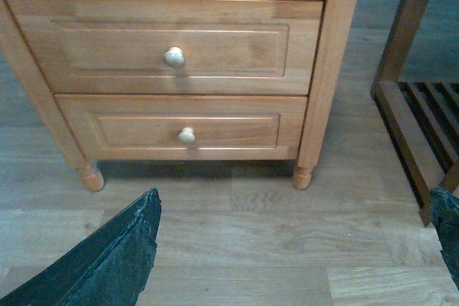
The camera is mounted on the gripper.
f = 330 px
[request] is the drawer at pixel (94, 44) more right than the gripper fingers
Answer yes or no.
[reply] no
[request] Does the TCP fall short of the drawer at pixel (94, 44) after 20 cm along its heading? Answer yes or no.
[reply] yes
